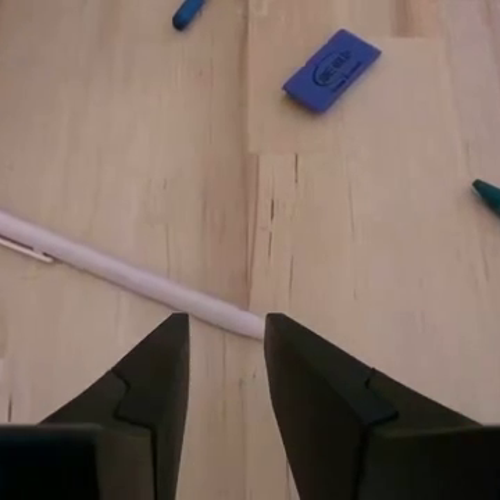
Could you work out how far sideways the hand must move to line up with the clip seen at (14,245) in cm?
8.5 left

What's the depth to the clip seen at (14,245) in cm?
18.8

